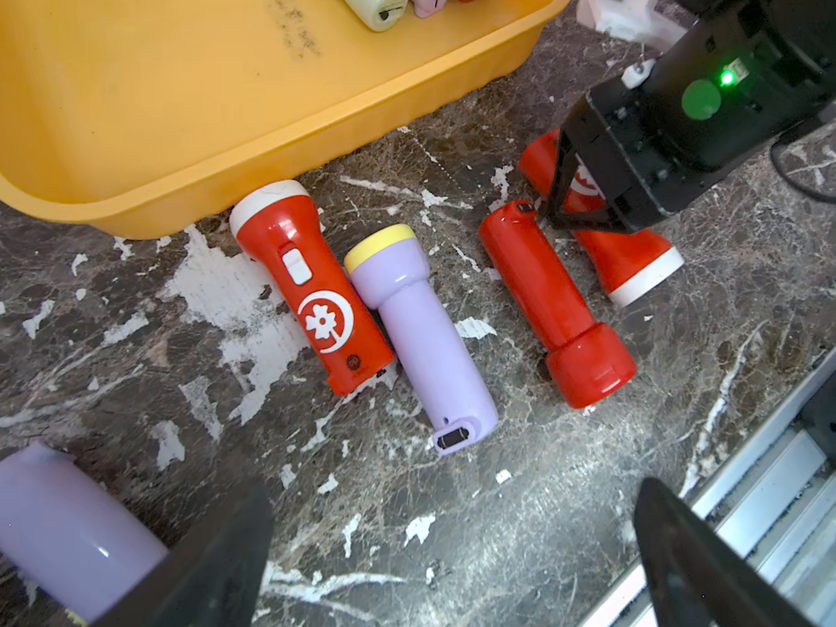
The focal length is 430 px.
The red white-labelled flashlight located at [311, 293] is positioned to the gripper's left.
Only counting the approach direction, the red white-labelled flashlight located at [311, 293] is forward of the fingertip plane by 5 inches.
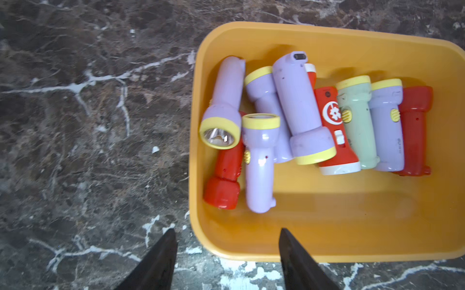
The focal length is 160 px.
The yellow-orange tray located at [327, 32] is positioned to the gripper's right.
Only counting the approach direction, the yellow-orange tray located at [327, 32] is forward of the fingertip plane by 6 inches.
